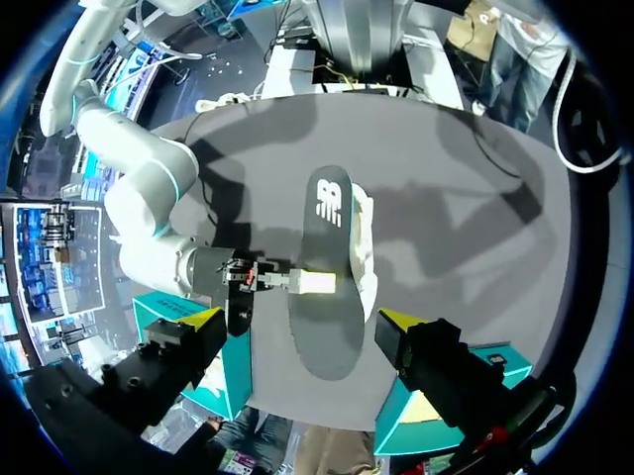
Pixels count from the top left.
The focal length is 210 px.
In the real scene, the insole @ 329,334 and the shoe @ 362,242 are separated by 179 millimeters, point to point.
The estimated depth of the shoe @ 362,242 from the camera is 352 millimeters.
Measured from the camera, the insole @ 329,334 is 221 millimeters away.
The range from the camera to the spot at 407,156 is 410 millimeters.
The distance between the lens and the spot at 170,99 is 1546 millimeters.
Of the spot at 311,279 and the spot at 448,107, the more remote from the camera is the spot at 448,107.
